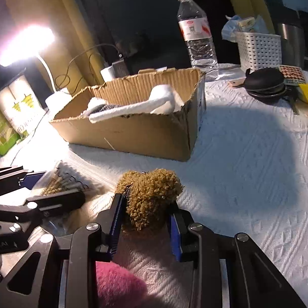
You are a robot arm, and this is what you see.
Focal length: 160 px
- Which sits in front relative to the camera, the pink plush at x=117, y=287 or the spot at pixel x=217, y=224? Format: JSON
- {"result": "pink plush at x=117, y=287"}
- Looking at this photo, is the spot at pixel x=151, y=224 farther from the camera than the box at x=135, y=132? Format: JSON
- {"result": false}
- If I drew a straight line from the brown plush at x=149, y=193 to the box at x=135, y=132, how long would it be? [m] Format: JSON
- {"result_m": 0.085}
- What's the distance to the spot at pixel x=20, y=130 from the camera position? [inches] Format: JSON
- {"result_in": 16.0}
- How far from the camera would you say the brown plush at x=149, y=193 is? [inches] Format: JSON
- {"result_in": 3.8}
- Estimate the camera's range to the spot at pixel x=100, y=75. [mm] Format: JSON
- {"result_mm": 590}
